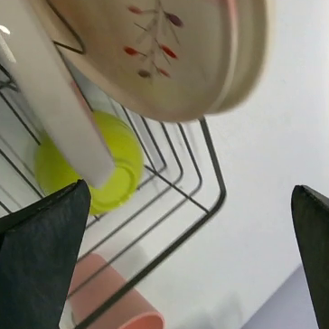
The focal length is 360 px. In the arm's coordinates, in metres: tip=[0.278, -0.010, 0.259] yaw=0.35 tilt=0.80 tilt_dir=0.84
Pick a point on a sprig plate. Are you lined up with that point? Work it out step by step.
Sprig plate: at (160, 27)
Spot straight below the gripper: (9, 59)
Error right in the image ~ 0.056 m
Error up in the image ~ 0.043 m
Image right, in the arm's axes = (cos(yaw), sin(yaw)) = (cos(0.35), sin(0.35)) = (0.939, 0.343)
Image up, in the arm's axes = (-sin(yaw), cos(yaw)) = (-0.343, 0.939)
Move = error right * image right + error up * image up = 0.056 * (0.939, 0.343) + 0.043 * (-0.343, 0.939) = (0.038, 0.060) m
Goal = tip + move = (0.278, -0.010) + (0.038, 0.060) = (0.316, 0.050) m
Distance to move = sqrt(0.038**2 + 0.060**2) = 0.071 m
Lined up (within 0.02 m)? 0.071 >= 0.02, so no
